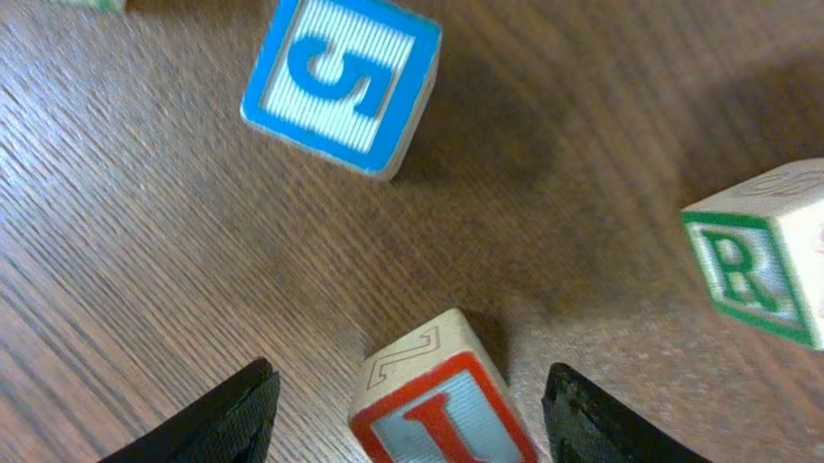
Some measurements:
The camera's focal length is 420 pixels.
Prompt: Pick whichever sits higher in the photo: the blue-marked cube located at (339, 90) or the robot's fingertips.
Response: The blue-marked cube located at (339, 90).

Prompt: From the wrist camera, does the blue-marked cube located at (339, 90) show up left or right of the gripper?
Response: Left.

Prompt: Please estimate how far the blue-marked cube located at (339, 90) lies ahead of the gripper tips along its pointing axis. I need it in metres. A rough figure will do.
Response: 0.01m.

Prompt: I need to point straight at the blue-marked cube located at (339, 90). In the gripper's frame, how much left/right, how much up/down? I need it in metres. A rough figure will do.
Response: Left by 0.01m, up by 0.06m.

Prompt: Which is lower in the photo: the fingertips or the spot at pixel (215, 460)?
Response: The spot at pixel (215, 460).

